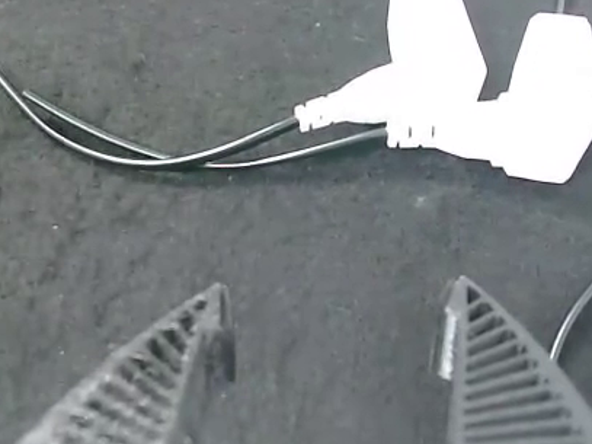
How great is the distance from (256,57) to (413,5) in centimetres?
5.8

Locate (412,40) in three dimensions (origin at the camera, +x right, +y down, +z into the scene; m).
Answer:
(0.037, -0.058, 0.212)

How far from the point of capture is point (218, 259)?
0.675 ft

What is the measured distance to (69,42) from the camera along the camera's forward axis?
0.242 meters

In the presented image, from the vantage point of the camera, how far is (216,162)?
219 mm

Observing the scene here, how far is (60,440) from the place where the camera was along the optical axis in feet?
0.292

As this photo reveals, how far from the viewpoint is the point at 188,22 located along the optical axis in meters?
0.244

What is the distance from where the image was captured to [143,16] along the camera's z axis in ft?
0.806

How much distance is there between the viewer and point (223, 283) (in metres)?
0.202

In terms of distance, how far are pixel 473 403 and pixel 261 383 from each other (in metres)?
0.094

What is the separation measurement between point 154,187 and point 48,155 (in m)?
0.040

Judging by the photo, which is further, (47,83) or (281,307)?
(47,83)

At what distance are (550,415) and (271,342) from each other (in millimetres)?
104

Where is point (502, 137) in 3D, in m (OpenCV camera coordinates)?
(0.062, -0.026, 0.201)

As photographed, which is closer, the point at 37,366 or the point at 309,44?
the point at 37,366

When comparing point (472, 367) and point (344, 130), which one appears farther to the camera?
point (344, 130)

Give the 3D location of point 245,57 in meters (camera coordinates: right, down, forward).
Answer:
(-0.018, -0.059, 0.236)

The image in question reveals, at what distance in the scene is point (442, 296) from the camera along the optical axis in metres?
0.186

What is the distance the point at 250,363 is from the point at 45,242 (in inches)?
3.05

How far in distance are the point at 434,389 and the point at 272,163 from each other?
86 mm

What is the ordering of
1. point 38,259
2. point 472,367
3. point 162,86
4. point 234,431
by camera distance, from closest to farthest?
point 472,367
point 234,431
point 38,259
point 162,86

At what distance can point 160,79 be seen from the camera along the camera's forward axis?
0.768 ft

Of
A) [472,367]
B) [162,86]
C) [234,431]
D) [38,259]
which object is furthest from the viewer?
[162,86]
